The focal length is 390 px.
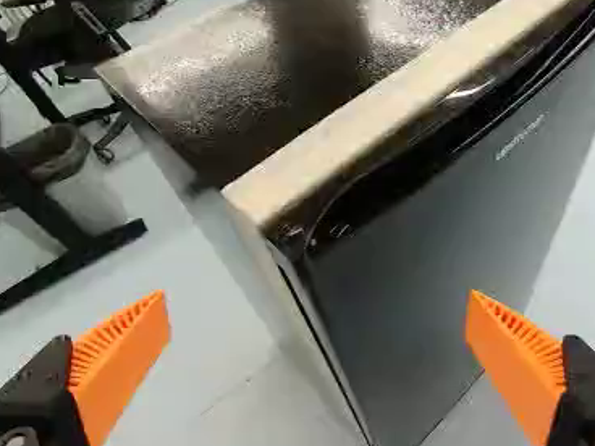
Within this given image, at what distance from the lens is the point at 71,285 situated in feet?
4.520

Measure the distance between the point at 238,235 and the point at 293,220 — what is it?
0.337 feet

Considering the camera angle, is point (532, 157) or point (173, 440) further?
point (173, 440)

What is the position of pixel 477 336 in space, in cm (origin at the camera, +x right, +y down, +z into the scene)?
(8.0, 5.1, 16.7)

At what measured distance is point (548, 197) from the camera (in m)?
0.487

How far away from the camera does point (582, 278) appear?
96.2 cm

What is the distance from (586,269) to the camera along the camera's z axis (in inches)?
38.32

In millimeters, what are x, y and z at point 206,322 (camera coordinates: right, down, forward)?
(-263, 289, 1146)

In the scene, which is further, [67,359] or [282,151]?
[282,151]

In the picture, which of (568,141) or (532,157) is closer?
(532,157)

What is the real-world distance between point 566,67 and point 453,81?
0.109 metres

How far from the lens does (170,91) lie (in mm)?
394

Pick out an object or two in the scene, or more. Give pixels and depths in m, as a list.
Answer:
- pale strip (401, 94): 0.296 m
- fridge door (474, 230): 0.369 m

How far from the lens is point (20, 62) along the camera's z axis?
1.550 metres

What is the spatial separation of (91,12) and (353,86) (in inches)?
60.04

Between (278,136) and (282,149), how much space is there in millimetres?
18

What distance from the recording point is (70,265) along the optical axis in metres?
1.390

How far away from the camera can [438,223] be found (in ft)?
1.017
